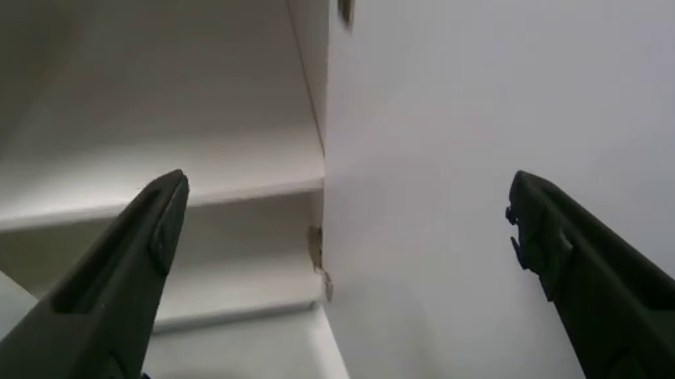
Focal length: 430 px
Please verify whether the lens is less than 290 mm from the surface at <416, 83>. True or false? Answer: True
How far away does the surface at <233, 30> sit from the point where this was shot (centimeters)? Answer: 52.1
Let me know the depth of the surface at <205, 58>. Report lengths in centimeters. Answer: 49.3
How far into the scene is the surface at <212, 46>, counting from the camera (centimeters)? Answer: 50.5
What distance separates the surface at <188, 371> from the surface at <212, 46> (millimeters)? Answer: 492
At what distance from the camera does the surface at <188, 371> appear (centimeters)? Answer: 66.1
